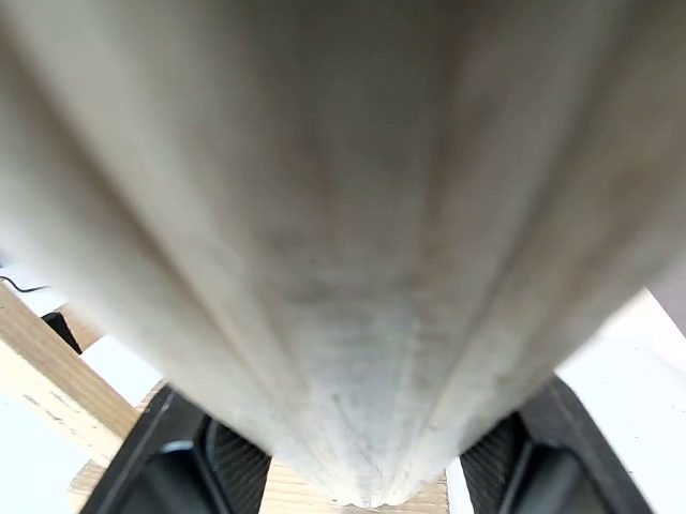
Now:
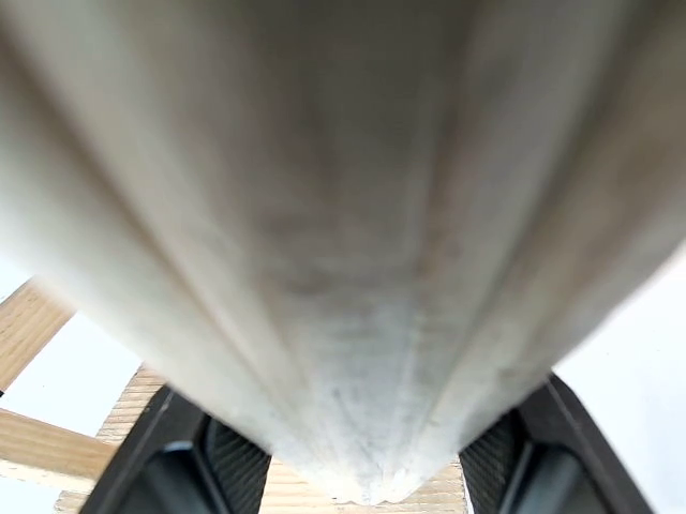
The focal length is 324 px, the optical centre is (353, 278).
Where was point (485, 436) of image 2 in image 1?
on the gripper
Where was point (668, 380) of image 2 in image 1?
hidden
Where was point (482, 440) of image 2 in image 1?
on the gripper
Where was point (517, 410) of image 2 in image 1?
on the gripper
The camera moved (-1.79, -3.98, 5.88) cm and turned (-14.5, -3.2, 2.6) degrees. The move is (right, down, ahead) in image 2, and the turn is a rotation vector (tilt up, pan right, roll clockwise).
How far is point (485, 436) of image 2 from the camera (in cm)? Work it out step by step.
In image 1: it moves with the camera, so can't triangulate
Depth by eye ≈ 6.4 cm
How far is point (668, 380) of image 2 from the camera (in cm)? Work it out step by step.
In image 1: hidden, so can't triangulate
Depth by eye ≈ 21.9 cm
